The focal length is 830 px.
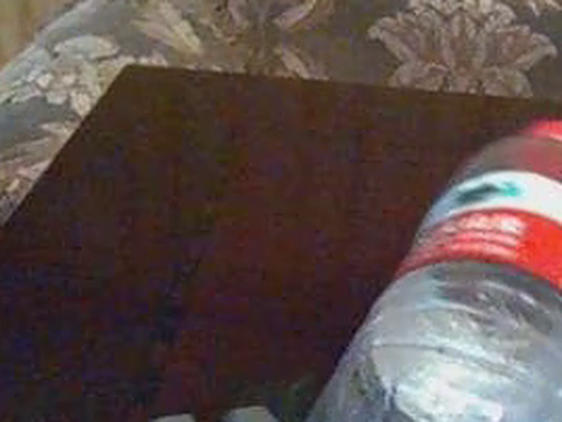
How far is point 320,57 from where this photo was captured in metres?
1.32

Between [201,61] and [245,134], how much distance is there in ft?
2.67

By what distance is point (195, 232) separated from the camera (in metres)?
0.34

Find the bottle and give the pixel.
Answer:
[489, 289]

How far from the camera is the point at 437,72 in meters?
1.32

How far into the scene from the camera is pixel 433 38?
1.32 metres

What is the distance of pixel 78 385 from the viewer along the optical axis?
0.876ft

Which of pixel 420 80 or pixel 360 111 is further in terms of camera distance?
pixel 420 80

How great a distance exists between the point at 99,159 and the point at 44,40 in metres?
0.80

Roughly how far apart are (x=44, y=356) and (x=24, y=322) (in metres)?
0.02

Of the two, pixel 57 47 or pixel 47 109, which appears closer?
pixel 47 109

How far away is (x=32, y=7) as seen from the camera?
2189mm

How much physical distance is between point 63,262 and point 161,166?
0.08 m

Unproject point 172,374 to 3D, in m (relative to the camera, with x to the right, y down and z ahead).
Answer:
(-0.033, 0.052, 0.271)

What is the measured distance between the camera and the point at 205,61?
1.21 meters

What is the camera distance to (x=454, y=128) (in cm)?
42.4

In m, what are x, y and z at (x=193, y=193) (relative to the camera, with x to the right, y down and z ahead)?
(-0.036, -0.008, 0.364)
